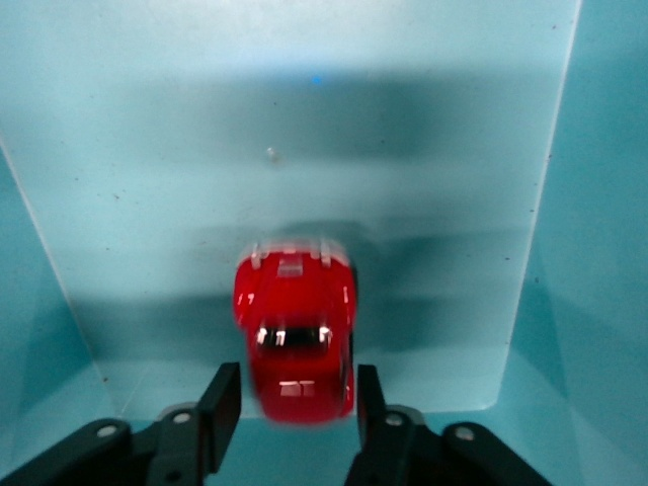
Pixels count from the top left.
Operator: How much lateral travel brings the tool tip in line with the blue box near [597, 254] (centimeters)? A rough figure will do. Number only. Count right as positive.
Robot: 11
Operator: Horizontal and vertical move so the jaws point at the red beetle toy near [296, 339] (centimeters)? A rough figure will do. Number only. Use signs: + is right and up.
Robot: [0, 3]
Operator: Where does the blue box near [597, 254] lie vertically with respect to the gripper's line of approach, according to the wrist camera (centimeters)? A rough figure will do. Number only. Positive means up.
Robot: 6
Operator: Find the distance between the red beetle toy near [296, 339] and the camera. Measure in centimeters. A rough figure will do. Number only.
Robot: 14
Operator: the depth at the blue box near [597, 254] (centimeters)? A rough figure will do. Number only.
Robot: 14
